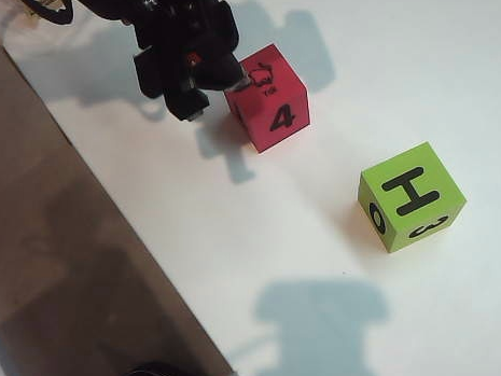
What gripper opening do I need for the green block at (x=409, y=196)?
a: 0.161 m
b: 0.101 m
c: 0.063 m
c
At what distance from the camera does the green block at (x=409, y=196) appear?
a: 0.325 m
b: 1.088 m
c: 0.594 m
a
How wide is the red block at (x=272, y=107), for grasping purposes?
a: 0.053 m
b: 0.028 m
a
